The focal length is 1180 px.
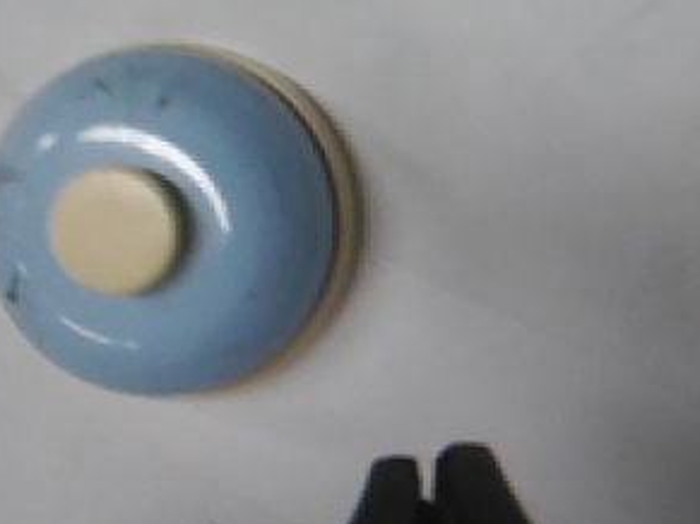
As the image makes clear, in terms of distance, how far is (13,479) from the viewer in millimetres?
234

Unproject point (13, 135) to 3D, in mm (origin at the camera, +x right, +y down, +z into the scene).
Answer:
(-55, -21, 199)

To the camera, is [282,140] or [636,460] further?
[636,460]

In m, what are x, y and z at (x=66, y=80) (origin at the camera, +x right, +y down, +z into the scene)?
(-0.047, -0.030, 0.198)

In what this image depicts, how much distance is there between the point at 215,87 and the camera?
19.5 cm

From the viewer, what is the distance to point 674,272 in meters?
0.218

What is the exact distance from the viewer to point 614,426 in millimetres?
220

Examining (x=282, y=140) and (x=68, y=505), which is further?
(x=68, y=505)

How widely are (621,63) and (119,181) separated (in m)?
0.095

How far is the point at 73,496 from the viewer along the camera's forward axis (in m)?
0.233

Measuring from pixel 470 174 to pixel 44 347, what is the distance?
0.082 metres

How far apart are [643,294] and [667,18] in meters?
0.052

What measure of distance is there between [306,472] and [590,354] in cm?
5.8

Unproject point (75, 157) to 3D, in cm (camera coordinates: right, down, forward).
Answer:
(-4.3, -1.7, 18.9)

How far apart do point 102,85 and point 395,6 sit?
58 mm

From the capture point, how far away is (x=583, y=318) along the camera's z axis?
220 millimetres

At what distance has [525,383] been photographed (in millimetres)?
222

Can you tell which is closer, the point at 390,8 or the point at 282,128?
the point at 282,128

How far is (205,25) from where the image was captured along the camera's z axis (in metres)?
0.224

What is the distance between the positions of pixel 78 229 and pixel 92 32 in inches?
2.24

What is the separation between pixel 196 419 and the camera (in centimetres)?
22.9
